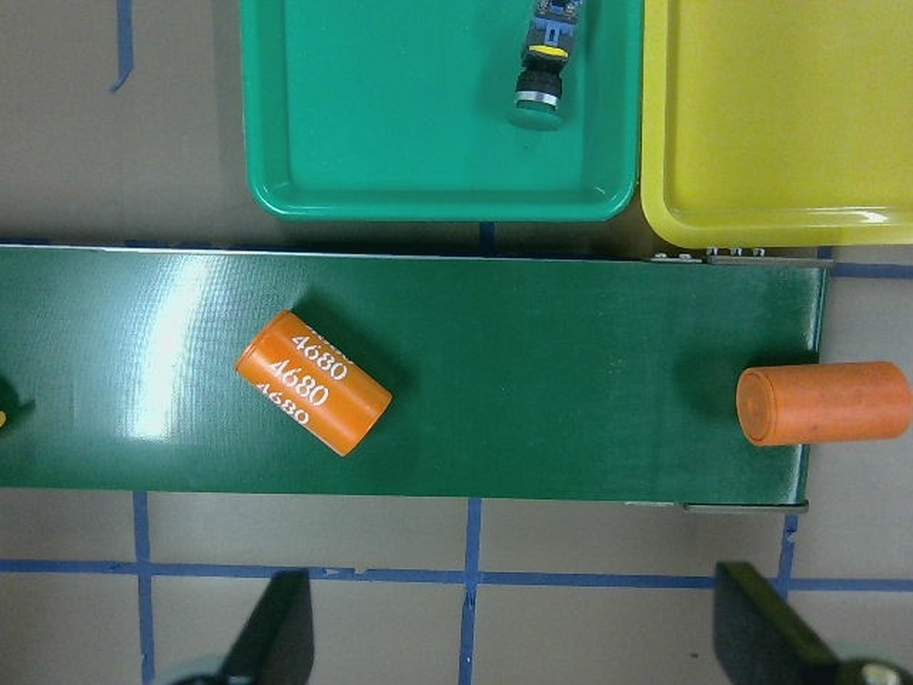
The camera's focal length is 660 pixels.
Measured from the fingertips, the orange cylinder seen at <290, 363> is 25.1 cm away.
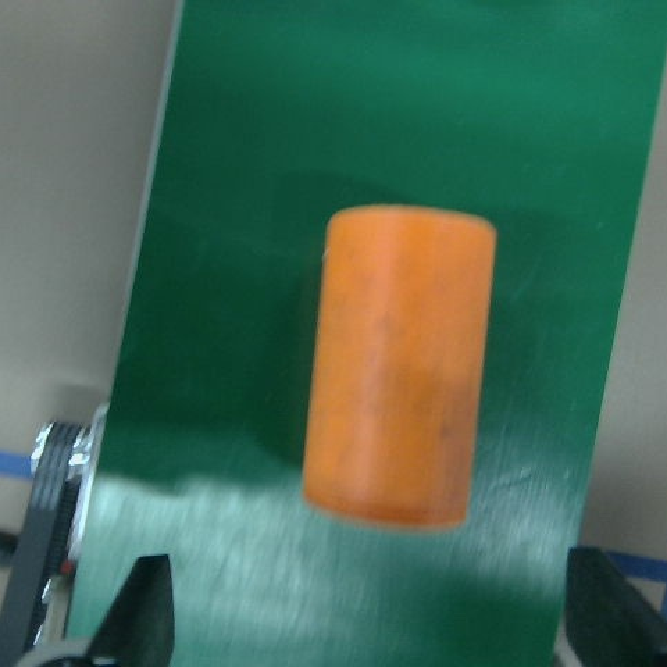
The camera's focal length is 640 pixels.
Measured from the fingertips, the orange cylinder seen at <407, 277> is 7.4 cm away.
